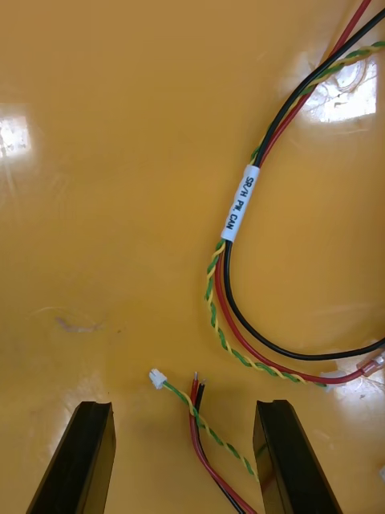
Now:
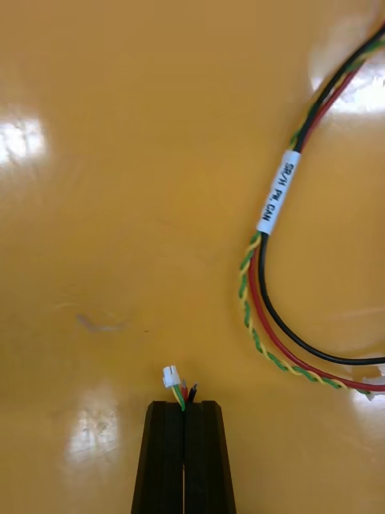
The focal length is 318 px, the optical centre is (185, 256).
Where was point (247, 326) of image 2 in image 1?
[213, 326]
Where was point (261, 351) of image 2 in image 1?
[226, 348]
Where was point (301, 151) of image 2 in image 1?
[260, 166]
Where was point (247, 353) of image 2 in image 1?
[214, 351]
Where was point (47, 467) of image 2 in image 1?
[27, 461]
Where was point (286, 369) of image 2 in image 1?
[249, 364]
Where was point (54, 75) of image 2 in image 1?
[30, 91]
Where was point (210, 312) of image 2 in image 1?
[180, 313]
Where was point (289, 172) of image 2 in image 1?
[249, 185]
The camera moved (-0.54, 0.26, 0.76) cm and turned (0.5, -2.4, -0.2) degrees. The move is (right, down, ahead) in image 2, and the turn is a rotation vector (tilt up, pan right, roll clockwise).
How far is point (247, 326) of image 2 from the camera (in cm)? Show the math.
Same point in image 1: (213, 326)
Lens distortion: small
Corrected for the turn = (213, 326) rotated by (-0.5, 2.4, 0.2) degrees = (226, 329)
Parallax in x = 226 - 247 = -21 px
Pixels from centre = 226 - 185 = 41 px
Depth = (focal length * move right - pixels from centre * move ahead) / parallax = (318 * (-0.54) - 41 * 0.76) / (-21) = (-171.72 - 31.16) / (-21) = -202.88 / (-21) = 9.7 cm
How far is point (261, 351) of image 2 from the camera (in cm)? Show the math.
Same point in image 1: (226, 348)
Lens distortion: small
Corrected for the turn = (226, 348) rotated by (-0.5, 2.4, 0.2) degrees = (239, 352)
Parallax in x = 239 - 261 = -22 px
Pixels from centre = 239 - 185 = 54 px
Depth = (focal length * move right - pixels from centre * move ahead) / parallax = (318 * (-0.54) - 54 * 0.76) / (-22) = (-171.72 - 41.04) / (-22) = -212.76 / (-22) = 9.7 cm
